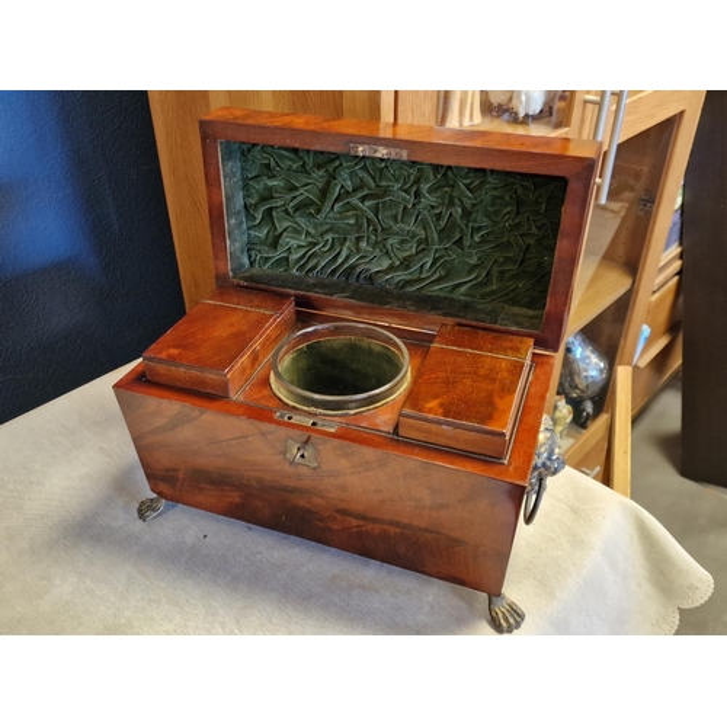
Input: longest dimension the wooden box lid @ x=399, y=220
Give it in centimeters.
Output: roughly 30.9 centimetres
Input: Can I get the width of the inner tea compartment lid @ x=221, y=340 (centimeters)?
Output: roughly 7.3 centimetres
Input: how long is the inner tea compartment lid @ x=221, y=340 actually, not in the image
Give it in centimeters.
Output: roughly 13.0 centimetres
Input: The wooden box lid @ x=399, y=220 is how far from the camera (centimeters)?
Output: roughly 82.8 centimetres
